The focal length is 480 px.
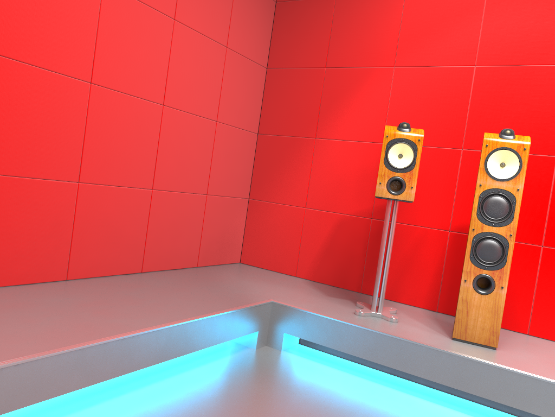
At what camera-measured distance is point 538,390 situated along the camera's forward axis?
1954 millimetres

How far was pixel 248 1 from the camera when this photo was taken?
3355mm

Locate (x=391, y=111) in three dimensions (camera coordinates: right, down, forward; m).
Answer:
(0.74, -0.63, 3.13)

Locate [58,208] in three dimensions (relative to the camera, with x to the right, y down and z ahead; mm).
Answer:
(-1067, -1, 2345)

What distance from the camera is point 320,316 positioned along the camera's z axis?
2.47m

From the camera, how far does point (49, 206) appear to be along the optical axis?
2300mm

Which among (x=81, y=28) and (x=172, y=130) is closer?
(x=81, y=28)

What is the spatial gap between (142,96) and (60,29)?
56 cm

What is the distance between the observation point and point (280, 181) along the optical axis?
11.7ft

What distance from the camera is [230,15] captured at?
3212 mm

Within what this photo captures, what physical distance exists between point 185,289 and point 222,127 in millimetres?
1215

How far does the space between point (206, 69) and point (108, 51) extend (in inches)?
29.7

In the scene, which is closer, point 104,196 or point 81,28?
point 81,28

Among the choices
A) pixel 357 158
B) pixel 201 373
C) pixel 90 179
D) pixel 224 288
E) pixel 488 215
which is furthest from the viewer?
pixel 357 158

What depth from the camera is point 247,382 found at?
212 cm

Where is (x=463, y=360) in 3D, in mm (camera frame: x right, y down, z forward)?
(814, 664, 2107)

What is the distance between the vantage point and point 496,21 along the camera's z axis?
9.26ft

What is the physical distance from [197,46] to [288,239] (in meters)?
1.45

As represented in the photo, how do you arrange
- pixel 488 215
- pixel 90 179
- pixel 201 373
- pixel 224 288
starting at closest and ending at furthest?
pixel 201 373 → pixel 488 215 → pixel 90 179 → pixel 224 288

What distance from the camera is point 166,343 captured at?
195 cm

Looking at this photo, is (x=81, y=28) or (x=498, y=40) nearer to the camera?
(x=81, y=28)

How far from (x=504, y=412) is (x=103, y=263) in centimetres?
212

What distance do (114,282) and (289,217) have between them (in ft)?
4.55
